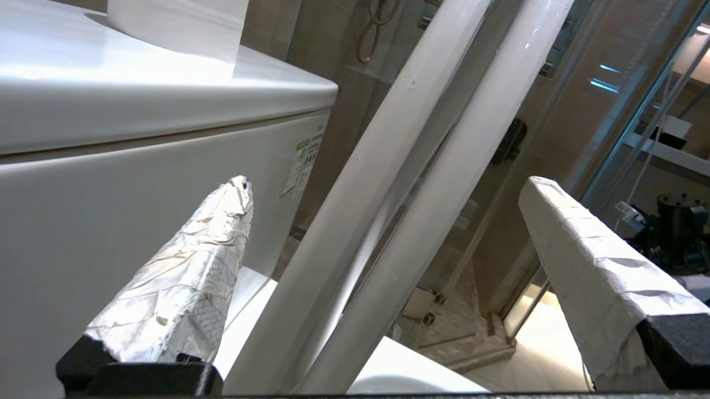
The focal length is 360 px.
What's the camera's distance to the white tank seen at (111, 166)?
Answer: 149mm
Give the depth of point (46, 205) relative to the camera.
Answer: 126mm
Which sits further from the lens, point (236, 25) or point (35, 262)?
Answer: point (236, 25)
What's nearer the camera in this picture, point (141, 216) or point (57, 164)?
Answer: point (57, 164)
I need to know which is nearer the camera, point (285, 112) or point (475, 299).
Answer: point (285, 112)
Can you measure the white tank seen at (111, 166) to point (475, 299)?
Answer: 1324mm
